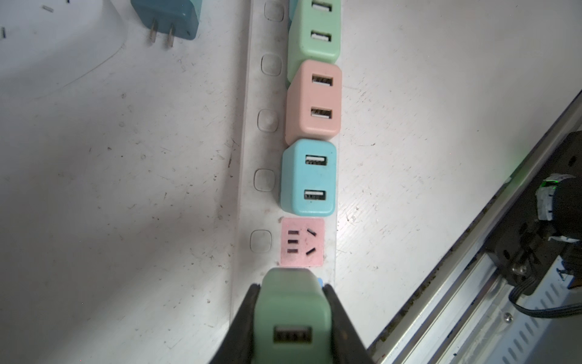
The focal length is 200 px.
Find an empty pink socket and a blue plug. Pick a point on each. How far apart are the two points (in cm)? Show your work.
Empty pink socket: pixel (302, 242), depth ≈ 15.4 cm
Blue plug: pixel (309, 178), depth ≈ 11.2 cm
Difference across the image ≈ 4.5 cm
Depth difference = 15.4 − 11.2 = 4.2 cm
Distance = √(difference across the image² + depth difference²) = √(4.5² + 4.2²) = 6.2 cm
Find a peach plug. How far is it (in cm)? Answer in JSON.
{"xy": [313, 102], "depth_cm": 11.4}
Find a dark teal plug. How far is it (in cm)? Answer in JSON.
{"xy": [165, 18], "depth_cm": 15.7}
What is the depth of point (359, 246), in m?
0.196
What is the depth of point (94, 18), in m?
0.138
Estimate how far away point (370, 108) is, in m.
0.207
